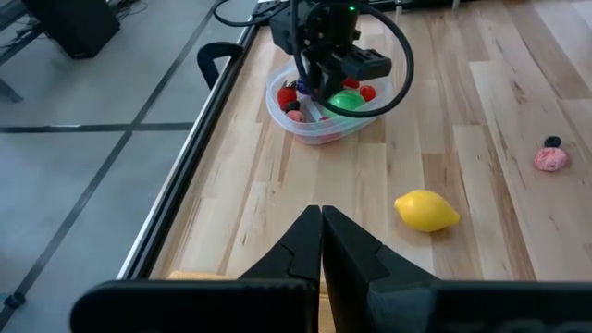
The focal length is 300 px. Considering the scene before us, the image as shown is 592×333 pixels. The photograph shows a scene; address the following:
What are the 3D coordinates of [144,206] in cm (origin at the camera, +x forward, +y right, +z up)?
(156.9, -80.8, -19.3)

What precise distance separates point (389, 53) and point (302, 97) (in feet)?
0.666

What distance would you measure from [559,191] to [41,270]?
1956 millimetres

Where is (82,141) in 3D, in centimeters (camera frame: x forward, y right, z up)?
(206.7, -150.2, 19.5)

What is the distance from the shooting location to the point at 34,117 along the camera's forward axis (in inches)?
94.74

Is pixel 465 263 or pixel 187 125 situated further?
pixel 187 125

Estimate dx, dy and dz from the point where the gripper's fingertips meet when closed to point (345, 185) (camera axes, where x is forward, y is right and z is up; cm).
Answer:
(27.4, 5.0, -0.1)

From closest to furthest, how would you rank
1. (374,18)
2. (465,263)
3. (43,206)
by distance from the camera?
(465,263)
(374,18)
(43,206)

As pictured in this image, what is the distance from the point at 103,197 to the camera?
1680 mm

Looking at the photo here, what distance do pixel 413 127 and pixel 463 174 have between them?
9.8 centimetres

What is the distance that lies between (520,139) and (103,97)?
2803 millimetres

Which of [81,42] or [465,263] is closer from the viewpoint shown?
[465,263]

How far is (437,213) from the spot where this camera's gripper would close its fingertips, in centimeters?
24.1

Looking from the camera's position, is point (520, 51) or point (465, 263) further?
point (520, 51)

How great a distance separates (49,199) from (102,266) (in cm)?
73.3

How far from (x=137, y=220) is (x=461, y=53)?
1.562 m

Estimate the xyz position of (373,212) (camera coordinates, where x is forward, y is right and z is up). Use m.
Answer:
(0.353, 0.088, -0.050)

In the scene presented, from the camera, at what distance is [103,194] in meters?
1.692

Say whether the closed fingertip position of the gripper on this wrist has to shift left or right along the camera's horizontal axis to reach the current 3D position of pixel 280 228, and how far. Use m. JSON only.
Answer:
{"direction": "left", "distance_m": 0.031}

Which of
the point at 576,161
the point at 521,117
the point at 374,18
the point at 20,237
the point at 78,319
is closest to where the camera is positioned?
the point at 78,319

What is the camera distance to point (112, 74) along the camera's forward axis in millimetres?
2631

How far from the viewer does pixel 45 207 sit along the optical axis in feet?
5.638

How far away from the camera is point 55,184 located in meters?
1.835

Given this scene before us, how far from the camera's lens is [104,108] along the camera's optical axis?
229.0cm

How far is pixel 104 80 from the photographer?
2.584 meters

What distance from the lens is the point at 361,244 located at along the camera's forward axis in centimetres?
7.4

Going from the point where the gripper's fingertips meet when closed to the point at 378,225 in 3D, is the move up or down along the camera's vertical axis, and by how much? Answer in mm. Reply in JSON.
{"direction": "down", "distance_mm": 44}
